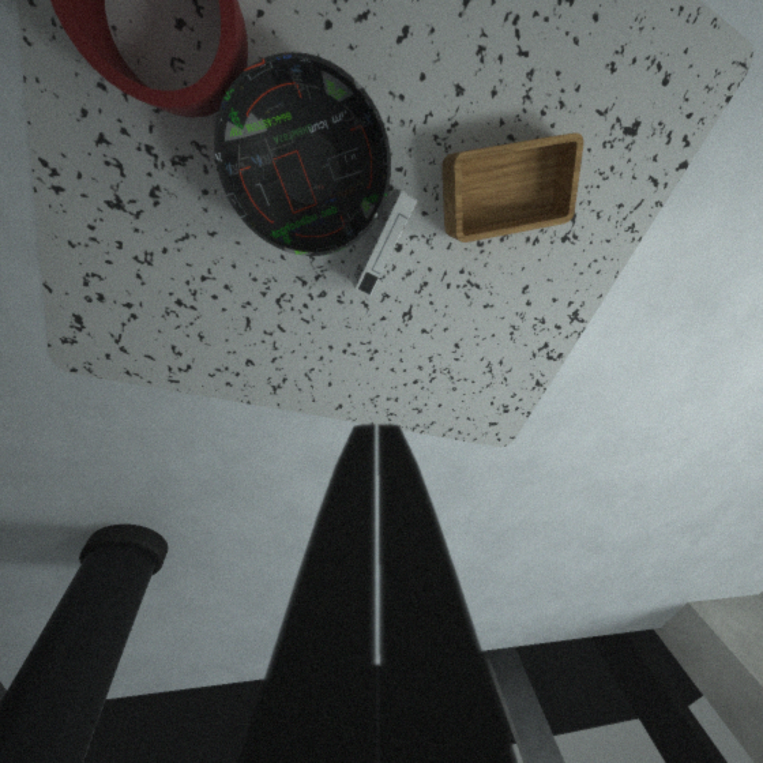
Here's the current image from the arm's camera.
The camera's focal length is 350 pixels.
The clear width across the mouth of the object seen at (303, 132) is 11.1 cm.
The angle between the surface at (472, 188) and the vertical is 90°.
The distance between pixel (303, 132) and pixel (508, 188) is 17.6 cm.
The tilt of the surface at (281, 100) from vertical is 44°.
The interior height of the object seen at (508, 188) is 2.5 cm.
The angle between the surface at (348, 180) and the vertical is 52°.
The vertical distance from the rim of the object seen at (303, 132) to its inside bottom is 4.4 cm.
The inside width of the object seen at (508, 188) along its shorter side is 5.5 cm.
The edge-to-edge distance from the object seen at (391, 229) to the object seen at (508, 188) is 3.0 cm.
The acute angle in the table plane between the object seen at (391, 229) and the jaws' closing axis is 63°.
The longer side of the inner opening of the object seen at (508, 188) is 9.5 cm.
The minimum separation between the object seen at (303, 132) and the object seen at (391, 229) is 1.5 cm.
